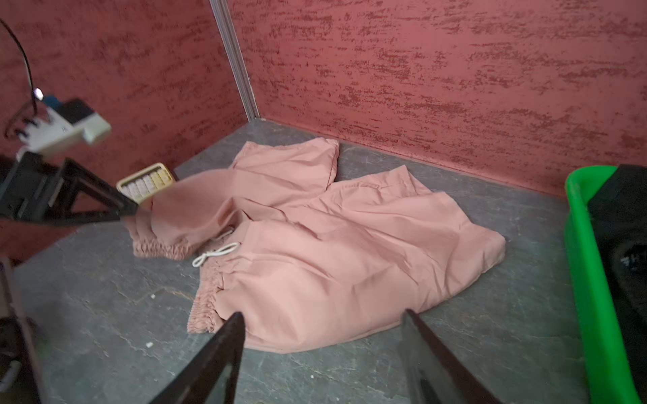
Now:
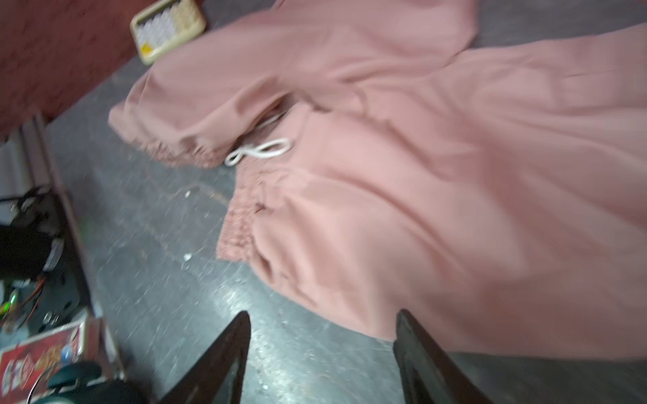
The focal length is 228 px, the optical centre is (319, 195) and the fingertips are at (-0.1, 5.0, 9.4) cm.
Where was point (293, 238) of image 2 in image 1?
[243, 302]
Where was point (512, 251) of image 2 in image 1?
[360, 266]
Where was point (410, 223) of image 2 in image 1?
[309, 267]
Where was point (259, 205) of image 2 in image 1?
[219, 288]
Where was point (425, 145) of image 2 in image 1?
[316, 229]
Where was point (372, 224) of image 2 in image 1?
[291, 274]
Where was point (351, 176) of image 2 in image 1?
[276, 250]
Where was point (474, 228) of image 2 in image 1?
[341, 261]
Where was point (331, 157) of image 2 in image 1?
[264, 243]
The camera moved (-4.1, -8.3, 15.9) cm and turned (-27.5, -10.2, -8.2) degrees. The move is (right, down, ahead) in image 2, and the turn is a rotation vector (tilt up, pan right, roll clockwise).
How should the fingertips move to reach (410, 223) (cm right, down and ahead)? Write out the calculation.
Match in image 1: (309, 267)
Lens distortion: small
Without the rotation = (309, 267) rotated by (27.5, 10.2, 8.2) degrees = (348, 156)
Shift in y = 156 − 223 = -67 px
Pixels from centre = 156 − 195 = -39 px
Depth = (focal length × move down − pixels from centre × move ahead) ÷ shift = (228 × (-8.3) − (-39) × 15.9) ÷ (-67) = (-1892.4 − (-620.1)) ÷ (-67) = -1272.3 ÷ (-67) = 19.0 cm
Right of the camera ≈ 7.6 cm
Down from the camera ≈ 2.1 cm
Offset = (right, down, depth) − fingertips = (7.6, 2.1, 19.0) − (-0.1, 5.0, 9.4) = (7.7, -2.9, 9.6) cm
If I closed now, would that point be between the fingertips? no
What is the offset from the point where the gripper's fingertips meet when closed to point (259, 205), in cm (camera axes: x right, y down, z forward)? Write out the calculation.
Match in image 1: (219, 288)
Lens distortion: small, but non-square pixels can throw off triangulation
Depth ≈ 24.7 cm
Right of the camera = (x − centre x) × depth ÷ focal length = (259 − 319) × 24.7 ÷ 228 = -6.5 cm
Down from the camera = (y − centre y) × depth ÷ focal length = (205 − 195) × 24.7 ÷ 228 = 1.1 cm
Offset = (right, down, depth) − fingertips = (-6.5, 1.1, 24.7) − (-0.1, 5.0, 9.4) = (-6.4, -3.9, 15.3) cm
If I closed now, would that point be between the fingertips? no
